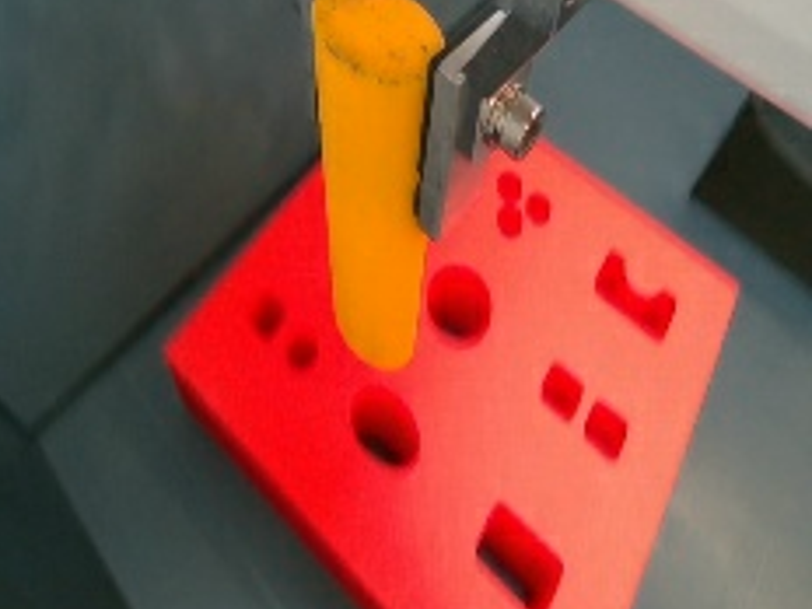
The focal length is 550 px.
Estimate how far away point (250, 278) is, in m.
0.306
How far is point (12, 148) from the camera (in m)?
0.296
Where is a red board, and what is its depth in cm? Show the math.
Location: (495, 502)
Endpoints: (341, 571), (636, 211)
Size in pixels = √((636 − 341)² + (571 − 211)²) = 465 px
Real size ≈ 23.5 cm
Distance = focal length × real size / size in pixels = 550 × 23.5 / 465 = 27.8 cm
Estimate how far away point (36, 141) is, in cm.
30.2
